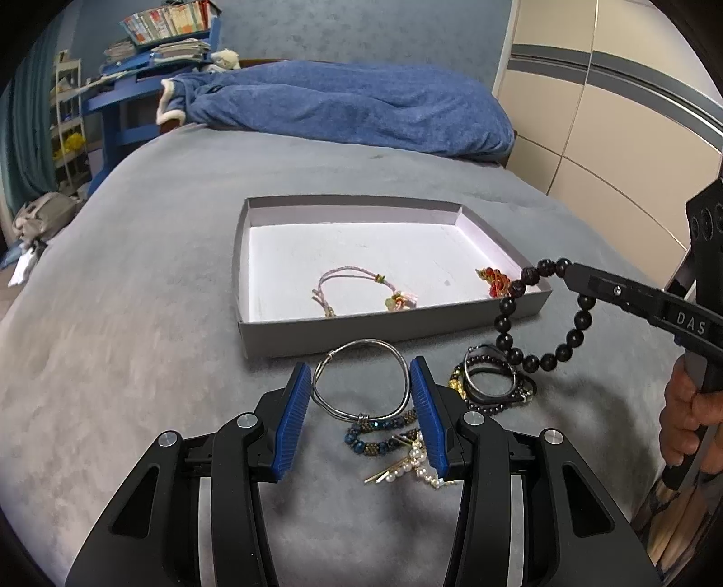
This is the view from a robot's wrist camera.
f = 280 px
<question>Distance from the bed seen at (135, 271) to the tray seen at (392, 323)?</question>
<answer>Straight line: 0.250m.</answer>
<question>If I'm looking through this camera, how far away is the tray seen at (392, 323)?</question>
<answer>Estimated at 0.182m.</answer>
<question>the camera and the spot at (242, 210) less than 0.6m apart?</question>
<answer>Yes</answer>
